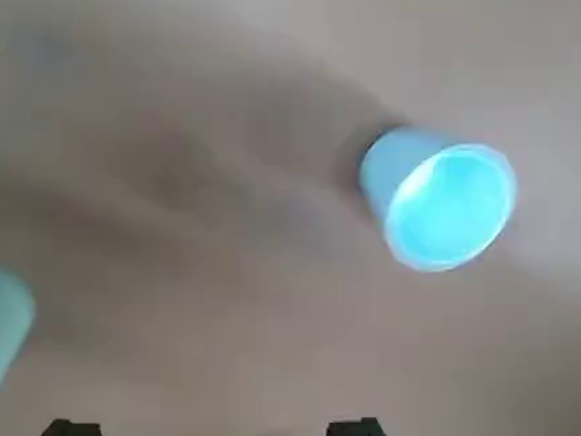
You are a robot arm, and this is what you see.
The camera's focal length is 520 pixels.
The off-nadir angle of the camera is 28°.
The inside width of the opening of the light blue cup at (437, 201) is 0.070 meters.
